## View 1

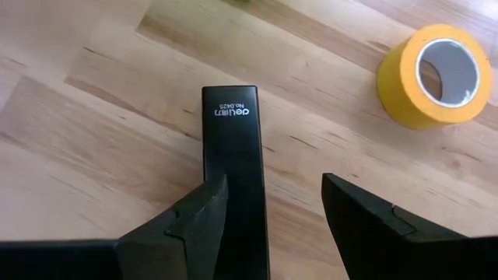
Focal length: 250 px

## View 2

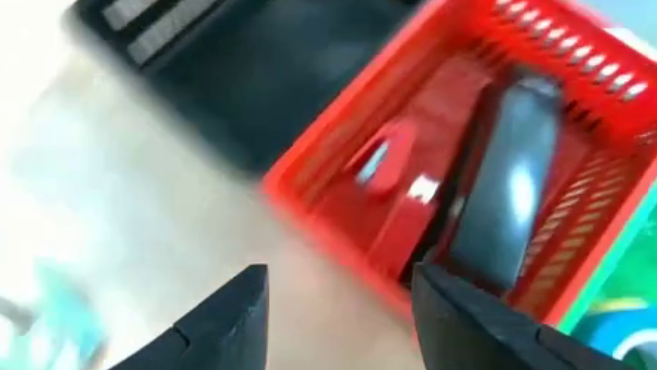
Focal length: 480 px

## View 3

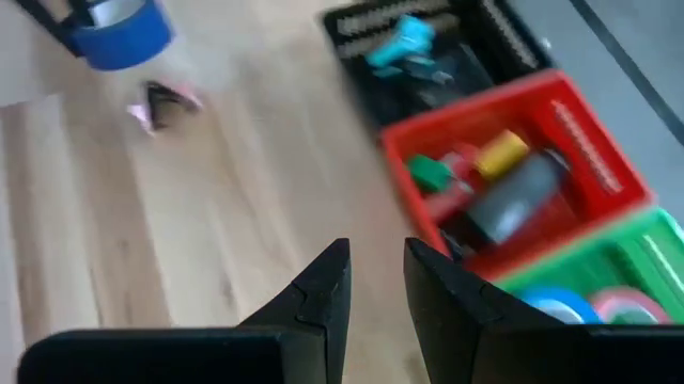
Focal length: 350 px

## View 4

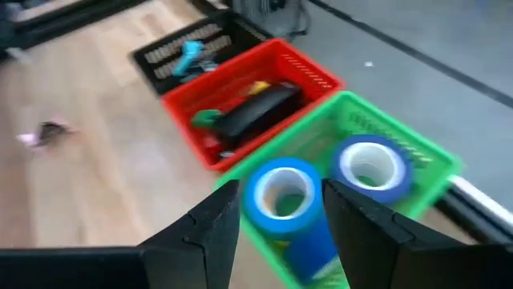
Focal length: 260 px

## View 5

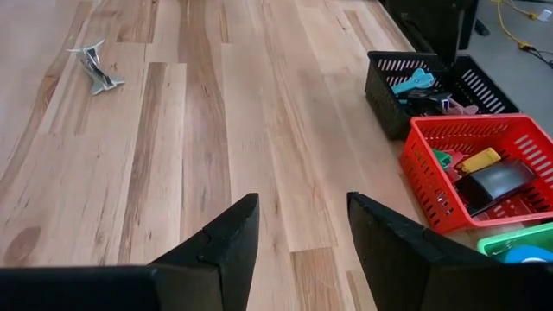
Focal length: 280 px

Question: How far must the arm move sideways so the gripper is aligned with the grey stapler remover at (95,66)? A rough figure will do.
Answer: Left: 0.22 m

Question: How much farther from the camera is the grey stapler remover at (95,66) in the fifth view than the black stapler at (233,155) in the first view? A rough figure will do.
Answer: 0.19 m

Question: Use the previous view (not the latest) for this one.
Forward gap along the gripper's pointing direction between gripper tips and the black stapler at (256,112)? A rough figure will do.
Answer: 0.14 m

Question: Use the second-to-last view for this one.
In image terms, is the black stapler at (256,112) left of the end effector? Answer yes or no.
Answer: Yes

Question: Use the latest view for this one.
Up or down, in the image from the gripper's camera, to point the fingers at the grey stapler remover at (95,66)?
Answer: Up

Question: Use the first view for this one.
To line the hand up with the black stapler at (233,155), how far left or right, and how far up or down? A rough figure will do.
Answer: Left: 0.02 m; up: 0.01 m

